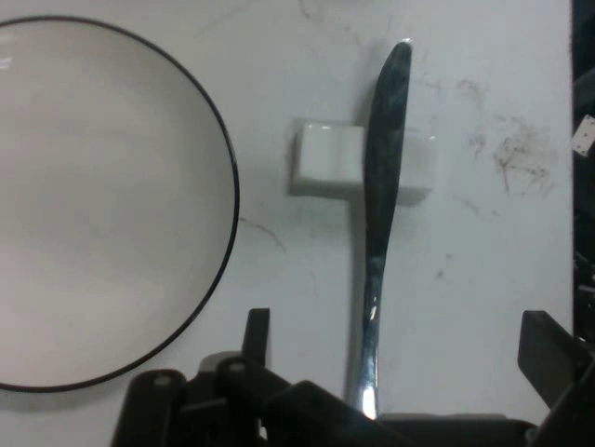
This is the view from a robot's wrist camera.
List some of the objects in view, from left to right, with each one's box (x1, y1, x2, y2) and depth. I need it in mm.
white plate: [0, 18, 239, 391], 289 mm
silver table knife: [356, 42, 412, 418], 279 mm

